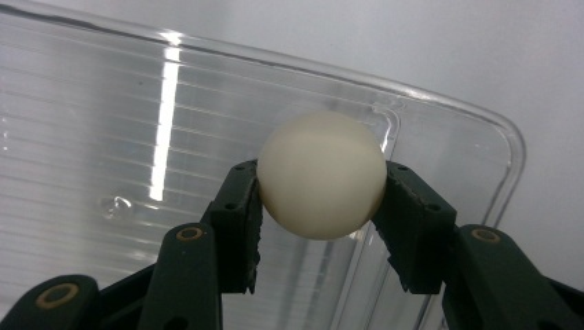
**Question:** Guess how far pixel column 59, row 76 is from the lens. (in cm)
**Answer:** 13.1 cm from the camera.

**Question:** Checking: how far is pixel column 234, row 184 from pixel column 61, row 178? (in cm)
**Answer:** About 11.3 cm.

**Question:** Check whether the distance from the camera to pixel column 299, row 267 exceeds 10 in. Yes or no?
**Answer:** no

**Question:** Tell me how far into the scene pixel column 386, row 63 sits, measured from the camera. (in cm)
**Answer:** About 13.0 cm.

